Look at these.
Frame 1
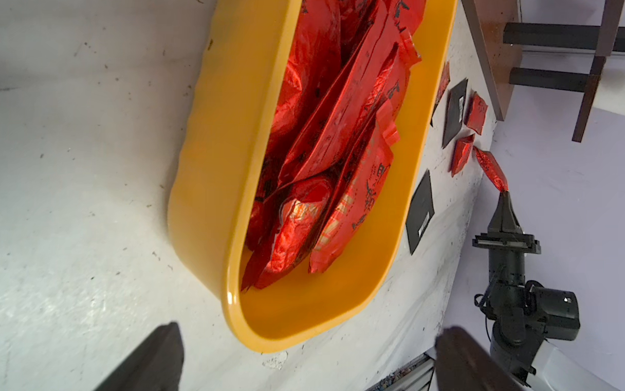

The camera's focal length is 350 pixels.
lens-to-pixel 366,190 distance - 23.1 cm.
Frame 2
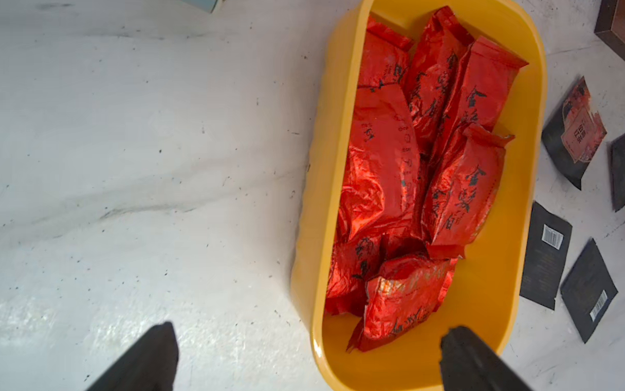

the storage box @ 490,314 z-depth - 27.1 cm.
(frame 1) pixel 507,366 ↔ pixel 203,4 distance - 62.8 cm.
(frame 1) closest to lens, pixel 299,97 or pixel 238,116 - Pixel 238,116.
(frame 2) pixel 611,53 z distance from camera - 38.7 cm.
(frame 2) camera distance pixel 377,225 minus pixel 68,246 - 4.2 cm.
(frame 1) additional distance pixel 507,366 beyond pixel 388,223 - 30.3 cm.
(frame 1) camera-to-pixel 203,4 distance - 15.8 cm.
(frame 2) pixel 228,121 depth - 21.8 cm.
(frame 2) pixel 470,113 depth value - 24.0 cm.
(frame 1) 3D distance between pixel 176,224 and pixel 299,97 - 7.9 cm.
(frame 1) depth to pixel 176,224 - 16.0 cm.
